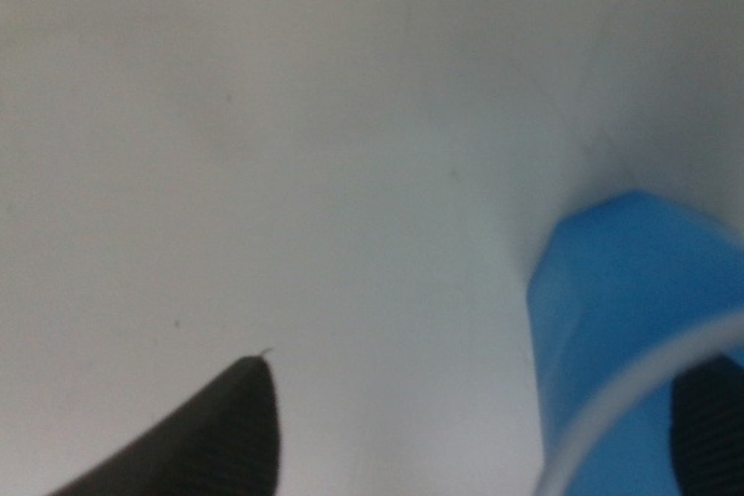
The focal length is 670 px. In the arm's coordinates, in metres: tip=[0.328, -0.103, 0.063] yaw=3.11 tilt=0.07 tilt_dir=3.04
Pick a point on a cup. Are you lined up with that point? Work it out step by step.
Cup: pixel (645, 290)
Going straight down, the gripper lands at: (459, 279)
Error right in the image ≈ 0.040 m
Error up in the image ≈ 0.002 m
Image right, in the arm's axes = (cos(yaw), sin(yaw)) = (cos(3.11), sin(3.11)) = (-1.000, 0.032)
Image up, in the arm's axes = (-sin(yaw), cos(yaw)) = (-0.032, -1.000)
Move = error right × image right + error up × image up = 0.040 × (-1.000, 0.032) + 0.002 × (-0.032, -1.000) = (-0.040, -0.001) m
Goal = tip + move = (0.328, -0.103) + (-0.040, -0.001) = (0.288, -0.104) m
Distance to move = √((-0.040)² + (-0.001)²) = 0.040 m
Lined up (within 0.02 m)? 0.040 ≥ 0.02, so no
